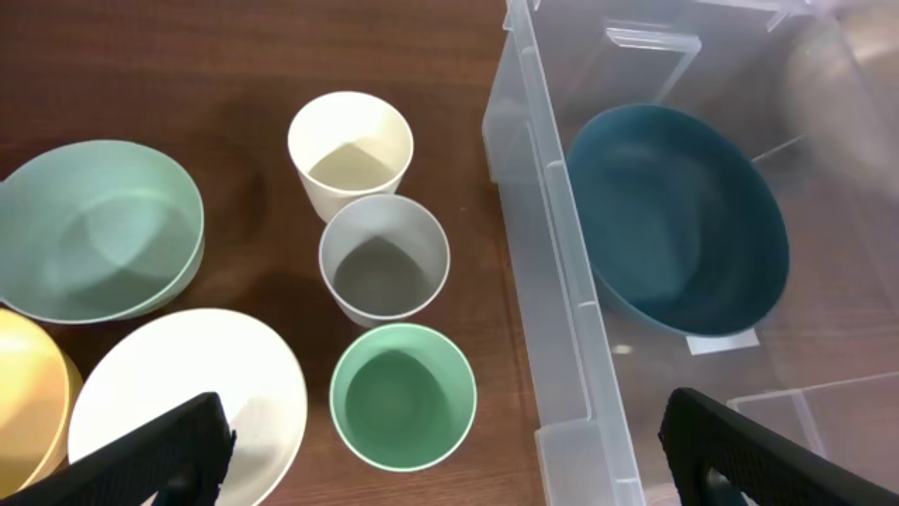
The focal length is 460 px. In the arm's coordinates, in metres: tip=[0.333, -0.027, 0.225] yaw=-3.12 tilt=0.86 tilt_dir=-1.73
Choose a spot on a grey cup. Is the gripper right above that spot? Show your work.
Grey cup: pixel (385, 259)
Where the gripper would land: (381, 432)
Gap right in the picture ≈ -0.004 m
Gap up in the picture ≈ 0.122 m
Picture right, in the arm's axes = (cos(yaw), sin(yaw)) = (cos(-3.12), sin(-3.12)) = (-1.000, -0.022)
Picture up, in the arm's axes = (-sin(yaw), cos(yaw)) = (0.022, -1.000)
Move = gap right * picture right + gap up * picture up = -0.004 * (-1.000, -0.022) + 0.122 * (0.022, -1.000) = (0.007, -0.122) m
New position = tip + move = (0.333, -0.027) + (0.007, -0.122) = (0.340, -0.149) m
Distance to move = sqrt(0.007^2 + (-0.122)^2) = 0.122 m
Lined up (within 0.02 m)? 0.122 >= 0.02, so no
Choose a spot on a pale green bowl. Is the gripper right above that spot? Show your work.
Pale green bowl: pixel (96, 232)
Where the gripper would land: (381, 432)
Gap right in the picture ≈ -0.204 m
Gap up in the picture ≈ 0.125 m
Picture right, in the arm's axes = (cos(yaw), sin(yaw)) = (cos(-3.12), sin(-3.12)) = (-1.000, -0.022)
Picture up, in the arm's axes = (-sin(yaw), cos(yaw)) = (0.022, -1.000)
Move = gap right * picture right + gap up * picture up = -0.204 * (-1.000, -0.022) + 0.125 * (0.022, -1.000) = (0.207, -0.121) m
New position = tip + move = (0.333, -0.027) + (0.207, -0.121) = (0.540, -0.148) m
Distance to move = sqrt(0.207^2 + (-0.121)^2) = 0.240 m
Lined up (within 0.02 m)? 0.240 >= 0.02, so no
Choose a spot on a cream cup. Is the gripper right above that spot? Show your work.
Cream cup: pixel (351, 152)
Where the gripper would land: (381, 432)
Gap right in the picture ≈ -0.037 m
Gap up in the picture ≈ 0.200 m
Picture right, in the arm's axes = (cos(yaw), sin(yaw)) = (cos(-3.12), sin(-3.12)) = (-1.000, -0.022)
Picture up, in the arm's axes = (-sin(yaw), cos(yaw)) = (0.022, -1.000)
Move = gap right * picture right + gap up * picture up = -0.037 * (-1.000, -0.022) + 0.200 * (0.022, -1.000) = (0.041, -0.199) m
New position = tip + move = (0.333, -0.027) + (0.041, -0.199) = (0.374, -0.226) m
Distance to move = sqrt(0.041^2 + (-0.199)^2) = 0.203 m
Lined up (within 0.02 m)? 0.203 >= 0.02, so no
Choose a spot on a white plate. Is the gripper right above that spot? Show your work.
White plate: pixel (194, 354)
Where the gripper would land: (381, 432)
Gap right in the picture ≈ -0.121 m
Gap up in the picture ≈ 0.044 m
Picture right, in the arm's axes = (cos(yaw), sin(yaw)) = (cos(-3.12), sin(-3.12)) = (-1.000, -0.022)
Picture up, in the arm's axes = (-sin(yaw), cos(yaw)) = (0.022, -1.000)
Move = gap right * picture right + gap up * picture up = -0.121 * (-1.000, -0.022) + 0.044 * (0.022, -1.000) = (0.122, -0.041) m
New position = tip + move = (0.333, -0.027) + (0.122, -0.041) = (0.455, -0.068) m
Distance to move = sqrt(0.122^2 + (-0.041)^2) = 0.129 m
Lined up (within 0.02 m)? 0.129 >= 0.02, so no
